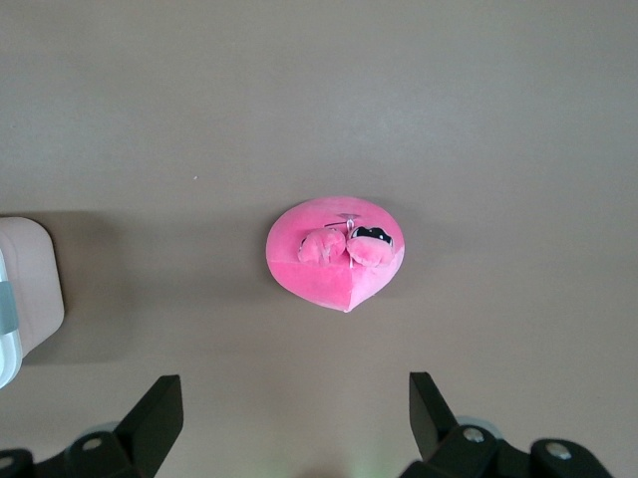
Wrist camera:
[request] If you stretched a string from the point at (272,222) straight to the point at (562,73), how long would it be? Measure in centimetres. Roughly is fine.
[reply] Roughly 48cm.
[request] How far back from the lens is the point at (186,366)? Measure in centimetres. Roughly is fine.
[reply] Depth: 65cm.
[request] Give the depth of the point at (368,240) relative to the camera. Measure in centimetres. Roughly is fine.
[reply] About 43cm from the camera.
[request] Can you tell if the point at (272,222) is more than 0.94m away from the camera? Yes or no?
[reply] no
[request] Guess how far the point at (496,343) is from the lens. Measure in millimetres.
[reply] Maybe 640mm.
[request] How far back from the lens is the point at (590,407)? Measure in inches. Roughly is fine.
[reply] I'd say 26in.
